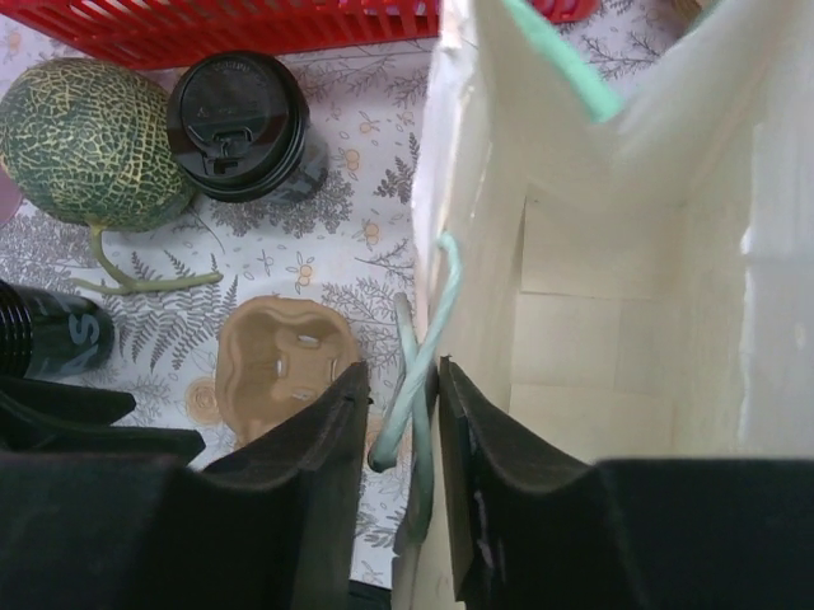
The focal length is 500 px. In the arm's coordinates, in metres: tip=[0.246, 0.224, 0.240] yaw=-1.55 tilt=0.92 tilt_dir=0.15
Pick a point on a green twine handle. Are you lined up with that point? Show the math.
Green twine handle: pixel (411, 399)
Where the gripper would land if it went straight down: (459, 346)
Offset right in the image: about 0.007 m (measured in the arm's xy plane; from this camera angle, the point appears left of the landing spot)
Offset up in the image: about -0.004 m
Image right, in the arm's axes = (cos(yaw), sin(yaw)) = (cos(-1.55), sin(-1.55)) = (0.021, -1.000)
Image up, in the arm's axes = (-sin(yaw), cos(yaw)) = (1.000, 0.021)
Move = offset right * image right + offset up * image up = 0.007 * (0.021, -1.000) + (-0.004) * (1.000, 0.021) = (-0.004, -0.007) m
New position = tip + move = (0.246, 0.224) + (-0.004, -0.007) = (0.242, 0.217) m
Distance to move = sqrt((-0.004)^2 + (-0.007)^2) = 0.008 m
Lined up (within 0.02 m)? 0.008 < 0.02, so yes
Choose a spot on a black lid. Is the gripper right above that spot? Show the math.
Black lid: pixel (238, 108)
Where the gripper would land if it went straight down: (459, 346)
Offset right in the image: about -0.121 m
Offset up in the image: about 0.145 m
Image right, in the arm's axes = (cos(yaw), sin(yaw)) = (cos(-1.55), sin(-1.55)) = (0.021, -1.000)
Image up, in the arm's axes = (-sin(yaw), cos(yaw)) = (1.000, 0.021)
Move = offset right * image right + offset up * image up = -0.121 * (0.021, -1.000) + 0.145 * (1.000, 0.021) = (0.142, 0.124) m
New position = tip + move = (0.246, 0.224) + (0.142, 0.124) = (0.388, 0.348) m
Distance to move = sqrt(0.142^2 + 0.124^2) = 0.189 m
Lined up (within 0.02 m)? 0.189 >= 0.02, so no
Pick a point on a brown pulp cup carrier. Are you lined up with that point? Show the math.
Brown pulp cup carrier: pixel (286, 348)
Where the gripper would land if it went straight down: (459, 346)
Offset right in the image: about -0.134 m
Offset up in the image: about -0.002 m
Image right, in the arm's axes = (cos(yaw), sin(yaw)) = (cos(-1.55), sin(-1.55)) = (0.021, -1.000)
Image up, in the arm's axes = (-sin(yaw), cos(yaw)) = (1.000, 0.021)
Move = offset right * image right + offset up * image up = -0.134 * (0.021, -1.000) + (-0.002) * (1.000, 0.021) = (-0.005, 0.134) m
New position = tip + move = (0.246, 0.224) + (-0.005, 0.134) = (0.241, 0.358) m
Distance to move = sqrt((-0.005)^2 + 0.134^2) = 0.134 m
Lined up (within 0.02 m)? 0.134 >= 0.02, so no
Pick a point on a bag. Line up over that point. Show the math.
Bag: pixel (634, 314)
Where the gripper would land if it went straight down: (459, 346)
Offset right in the image: about 0.119 m
Offset up in the image: about 0.023 m
Image right, in the arm's axes = (cos(yaw), sin(yaw)) = (cos(-1.55), sin(-1.55)) = (0.021, -1.000)
Image up, in the arm's axes = (-sin(yaw), cos(yaw)) = (1.000, 0.021)
Move = offset right * image right + offset up * image up = 0.119 * (0.021, -1.000) + 0.023 * (1.000, 0.021) = (0.025, -0.119) m
New position = tip + move = (0.246, 0.224) + (0.025, -0.119) = (0.271, 0.105) m
Distance to move = sqrt(0.025^2 + (-0.119)^2) = 0.122 m
Lined up before the move (within 0.02 m)? 0.122 >= 0.02, so no
